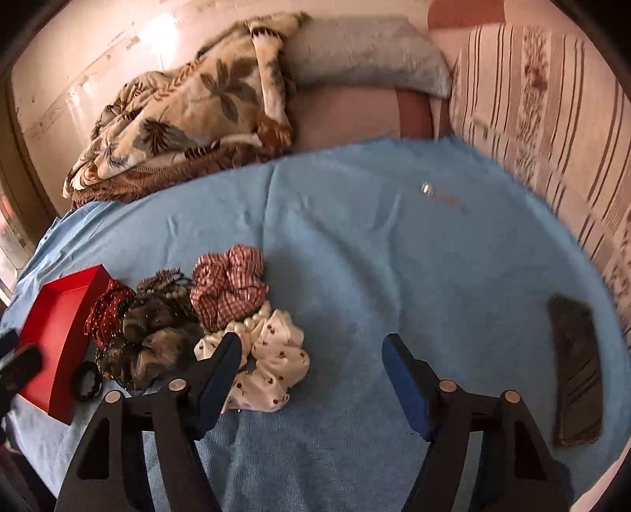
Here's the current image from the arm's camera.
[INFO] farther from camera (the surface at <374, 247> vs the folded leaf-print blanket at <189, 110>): folded leaf-print blanket at <189, 110>
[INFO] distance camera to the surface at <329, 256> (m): 0.253
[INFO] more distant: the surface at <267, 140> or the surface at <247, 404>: surface at <267, 140>
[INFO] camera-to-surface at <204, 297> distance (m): 0.193
